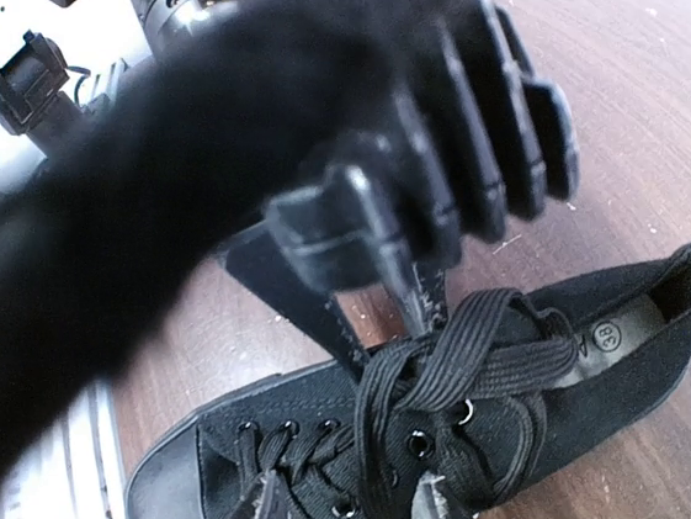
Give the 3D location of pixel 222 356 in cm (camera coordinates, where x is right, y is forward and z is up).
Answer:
(-6.6, 21.4, -5.2)

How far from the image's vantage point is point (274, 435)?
142 millimetres

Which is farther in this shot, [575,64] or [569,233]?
[575,64]

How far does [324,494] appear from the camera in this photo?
4.71 inches

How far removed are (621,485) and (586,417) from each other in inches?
2.52

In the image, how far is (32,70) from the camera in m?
0.29

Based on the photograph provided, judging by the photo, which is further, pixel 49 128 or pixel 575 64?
pixel 49 128

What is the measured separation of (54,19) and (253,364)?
0.60 m

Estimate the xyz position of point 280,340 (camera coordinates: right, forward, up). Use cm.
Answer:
(-3.3, 21.0, -4.2)

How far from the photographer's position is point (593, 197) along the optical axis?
20.0 cm

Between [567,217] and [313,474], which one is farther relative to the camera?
[567,217]

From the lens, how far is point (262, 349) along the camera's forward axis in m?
0.21

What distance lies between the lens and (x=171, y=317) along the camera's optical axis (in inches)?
9.40

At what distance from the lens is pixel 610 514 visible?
0.12 m

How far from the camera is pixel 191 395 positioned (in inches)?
8.15

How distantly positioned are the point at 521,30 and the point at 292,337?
0.987 ft

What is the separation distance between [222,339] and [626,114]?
0.947 feet

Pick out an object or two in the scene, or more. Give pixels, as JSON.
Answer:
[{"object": "tongue", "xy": [548, 323]}]
